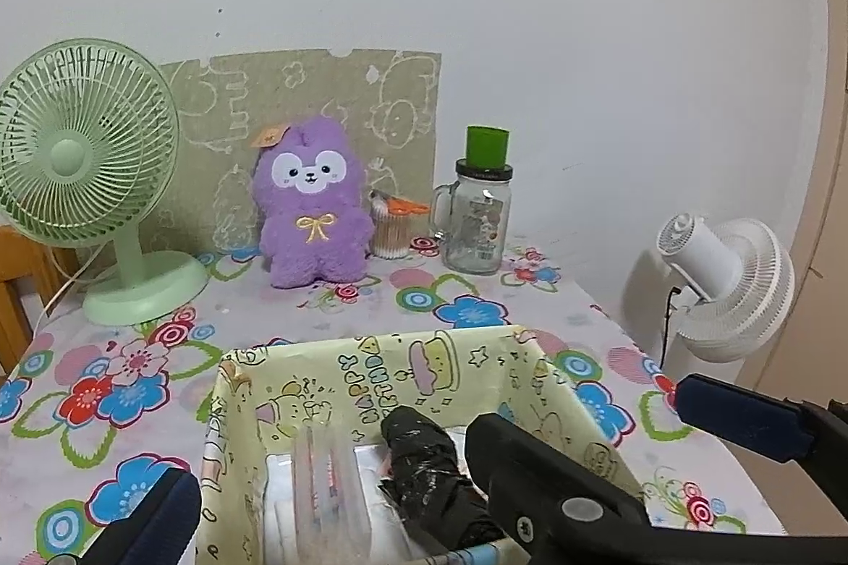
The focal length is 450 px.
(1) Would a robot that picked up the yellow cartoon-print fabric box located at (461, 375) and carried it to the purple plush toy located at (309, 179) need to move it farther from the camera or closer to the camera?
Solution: farther
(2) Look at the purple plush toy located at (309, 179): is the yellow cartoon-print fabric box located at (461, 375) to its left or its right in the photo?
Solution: right
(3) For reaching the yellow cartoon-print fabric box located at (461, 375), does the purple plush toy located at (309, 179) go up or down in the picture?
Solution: down
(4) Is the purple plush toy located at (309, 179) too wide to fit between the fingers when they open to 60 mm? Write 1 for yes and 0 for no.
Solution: 1
